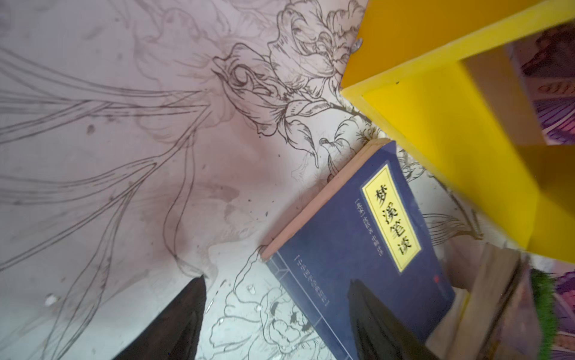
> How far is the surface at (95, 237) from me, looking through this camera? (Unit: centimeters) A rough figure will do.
9cm.
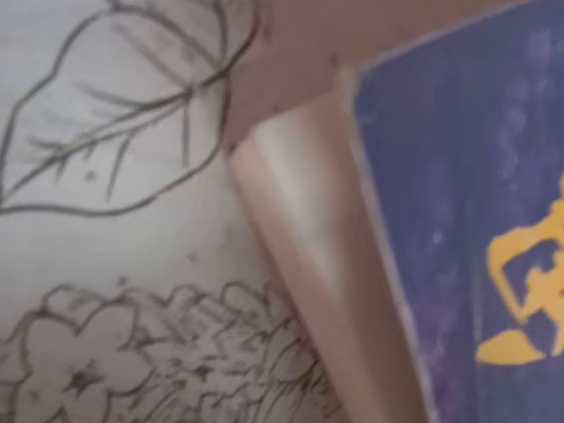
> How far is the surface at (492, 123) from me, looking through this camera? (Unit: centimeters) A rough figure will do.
9cm.
